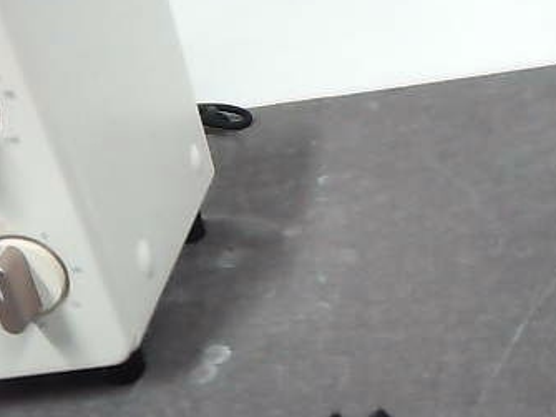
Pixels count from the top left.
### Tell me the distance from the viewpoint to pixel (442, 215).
Approx. 463 mm

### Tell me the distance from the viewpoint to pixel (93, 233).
Approx. 318 mm

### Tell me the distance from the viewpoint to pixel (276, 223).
Approx. 499 mm

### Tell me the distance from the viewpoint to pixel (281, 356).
Approx. 365 mm

